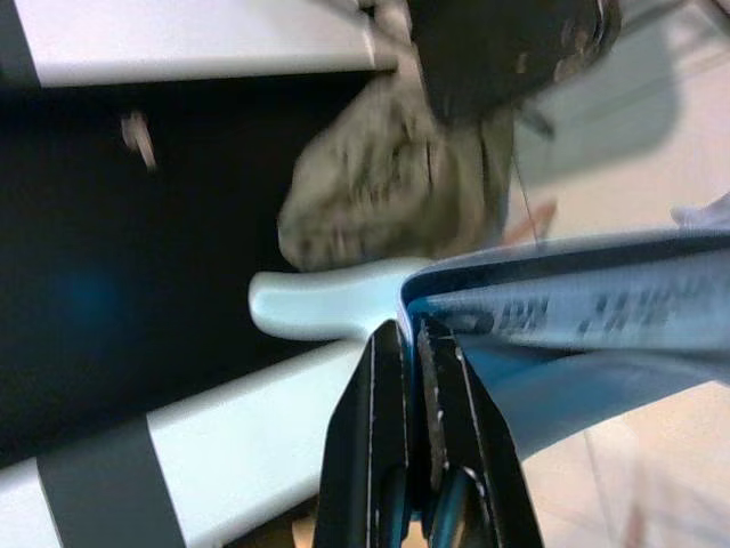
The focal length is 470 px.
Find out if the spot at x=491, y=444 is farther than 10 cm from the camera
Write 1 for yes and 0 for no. 0
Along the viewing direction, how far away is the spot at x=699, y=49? around 84.9 cm
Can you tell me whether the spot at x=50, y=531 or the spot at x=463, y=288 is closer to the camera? the spot at x=463, y=288
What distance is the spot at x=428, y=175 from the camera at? around 105.3 cm
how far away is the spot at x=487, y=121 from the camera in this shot around 85.4 cm
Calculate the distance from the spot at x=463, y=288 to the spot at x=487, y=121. around 81.1 cm
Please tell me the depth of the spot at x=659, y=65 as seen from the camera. around 89.6 cm
